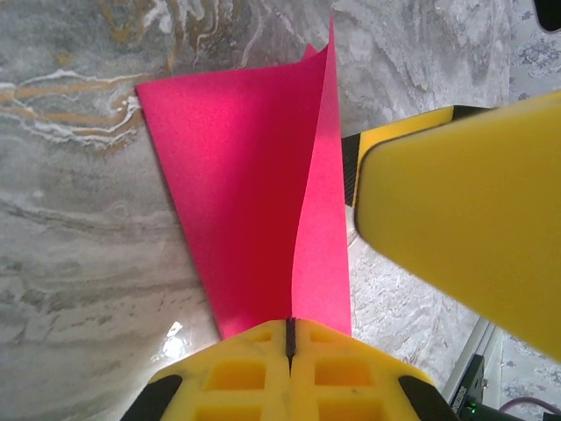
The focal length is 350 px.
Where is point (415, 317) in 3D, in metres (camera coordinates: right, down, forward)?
(0.095, 0.078, 0.249)

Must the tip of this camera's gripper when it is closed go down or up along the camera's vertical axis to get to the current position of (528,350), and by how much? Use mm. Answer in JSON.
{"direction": "down", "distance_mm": 205}

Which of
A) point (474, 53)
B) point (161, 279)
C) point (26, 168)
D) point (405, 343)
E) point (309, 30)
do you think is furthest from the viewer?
point (474, 53)

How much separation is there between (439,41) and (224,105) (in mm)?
224

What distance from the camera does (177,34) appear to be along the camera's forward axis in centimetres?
9.1

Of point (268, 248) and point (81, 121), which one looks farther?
point (268, 248)

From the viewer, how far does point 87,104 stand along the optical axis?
0.075m

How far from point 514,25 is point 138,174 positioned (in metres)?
0.613

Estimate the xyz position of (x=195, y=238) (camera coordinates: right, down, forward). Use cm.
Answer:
(-2.6, 0.8, 9.8)

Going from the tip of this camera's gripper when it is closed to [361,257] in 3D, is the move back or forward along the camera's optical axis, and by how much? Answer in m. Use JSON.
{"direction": "forward", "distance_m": 0.086}

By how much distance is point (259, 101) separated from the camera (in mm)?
105

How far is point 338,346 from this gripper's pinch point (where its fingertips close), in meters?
0.023

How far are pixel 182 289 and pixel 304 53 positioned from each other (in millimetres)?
97

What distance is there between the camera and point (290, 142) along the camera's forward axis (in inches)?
4.31

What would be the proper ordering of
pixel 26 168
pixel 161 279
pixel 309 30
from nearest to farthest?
1. pixel 26 168
2. pixel 161 279
3. pixel 309 30

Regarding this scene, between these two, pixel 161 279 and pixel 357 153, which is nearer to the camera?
pixel 161 279

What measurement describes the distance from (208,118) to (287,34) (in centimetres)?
5.3

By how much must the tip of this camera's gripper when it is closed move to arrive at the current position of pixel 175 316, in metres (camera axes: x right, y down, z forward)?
(-0.032, -0.005, 0.003)

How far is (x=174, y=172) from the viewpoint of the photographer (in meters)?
0.091

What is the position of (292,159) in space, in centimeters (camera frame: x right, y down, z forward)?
(0.2, -1.7, 11.0)

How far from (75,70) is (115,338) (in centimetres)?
6.3

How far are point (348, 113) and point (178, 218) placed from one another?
9.9cm

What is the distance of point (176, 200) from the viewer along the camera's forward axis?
0.093 meters

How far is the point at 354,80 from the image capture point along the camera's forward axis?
0.163 meters

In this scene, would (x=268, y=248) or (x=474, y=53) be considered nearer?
(x=268, y=248)

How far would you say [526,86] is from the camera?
520 mm

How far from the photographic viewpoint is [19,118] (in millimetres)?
67
